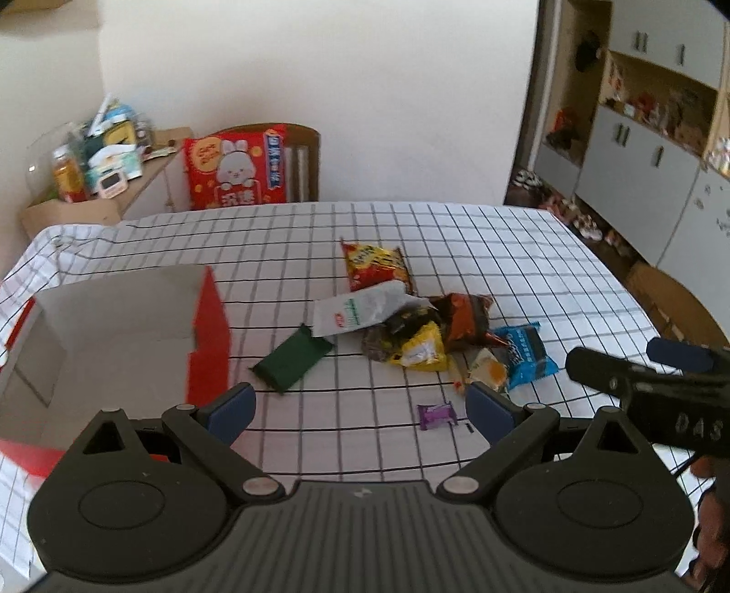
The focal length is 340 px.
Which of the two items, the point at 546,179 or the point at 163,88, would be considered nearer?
the point at 163,88

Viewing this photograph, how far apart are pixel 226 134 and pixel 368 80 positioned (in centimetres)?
52.0

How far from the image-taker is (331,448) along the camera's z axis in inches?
12.17

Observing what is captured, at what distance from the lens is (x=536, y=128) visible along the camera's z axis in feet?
8.134

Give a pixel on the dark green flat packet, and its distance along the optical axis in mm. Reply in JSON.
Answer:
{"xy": [294, 358], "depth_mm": 376}

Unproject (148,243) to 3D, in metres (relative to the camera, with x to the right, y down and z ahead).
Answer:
(-0.407, -0.116, 0.554)

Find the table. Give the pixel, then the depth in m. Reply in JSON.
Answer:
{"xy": [502, 255], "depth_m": 0.555}

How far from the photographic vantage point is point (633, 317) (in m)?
0.451

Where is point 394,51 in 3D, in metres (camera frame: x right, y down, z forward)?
(0.111, -0.866, 0.932)

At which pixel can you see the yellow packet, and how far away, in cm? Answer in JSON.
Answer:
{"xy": [421, 349], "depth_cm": 36.1}

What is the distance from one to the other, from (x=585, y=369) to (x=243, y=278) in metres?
0.456

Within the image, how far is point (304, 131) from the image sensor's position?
1031 millimetres

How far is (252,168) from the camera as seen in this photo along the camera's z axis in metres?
1.022

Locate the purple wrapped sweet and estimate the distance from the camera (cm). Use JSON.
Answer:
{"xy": [437, 415], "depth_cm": 32.8}

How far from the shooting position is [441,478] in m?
0.288

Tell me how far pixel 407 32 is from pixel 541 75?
2.177 metres

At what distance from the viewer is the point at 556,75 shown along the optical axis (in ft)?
6.850

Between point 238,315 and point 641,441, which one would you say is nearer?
point 641,441

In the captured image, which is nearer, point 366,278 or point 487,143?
point 366,278

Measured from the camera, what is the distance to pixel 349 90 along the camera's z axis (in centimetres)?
101.9

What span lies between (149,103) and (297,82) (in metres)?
0.557
